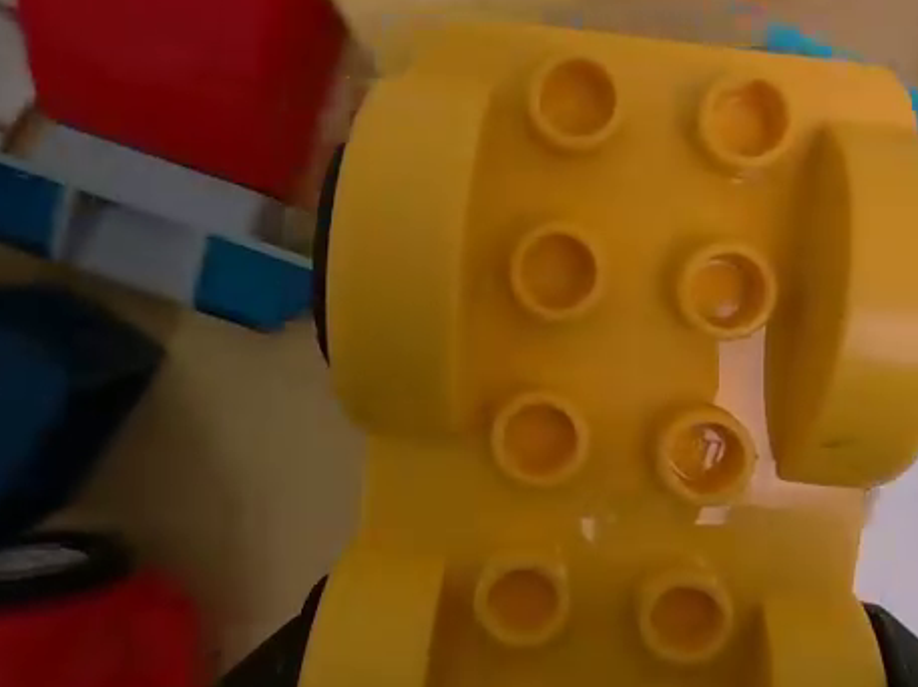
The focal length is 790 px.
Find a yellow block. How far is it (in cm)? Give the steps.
Location: (593, 637)
Opposite edges: (371, 434), (893, 475)
Size in pixels = √((893 − 371)² + (475 − 434)²) = 524 px
Actual size ≈ 4.8 cm
Distance = focal length × actual size ÷ size in pixels = 790 × 4.8 ÷ 524 = 7.2 cm
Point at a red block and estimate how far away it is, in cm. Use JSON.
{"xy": [183, 35], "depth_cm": 9.8}
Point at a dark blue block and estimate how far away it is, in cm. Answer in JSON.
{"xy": [17, 201], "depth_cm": 11.0}
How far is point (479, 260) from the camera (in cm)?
7.2
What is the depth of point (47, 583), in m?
0.108
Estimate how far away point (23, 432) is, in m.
0.096
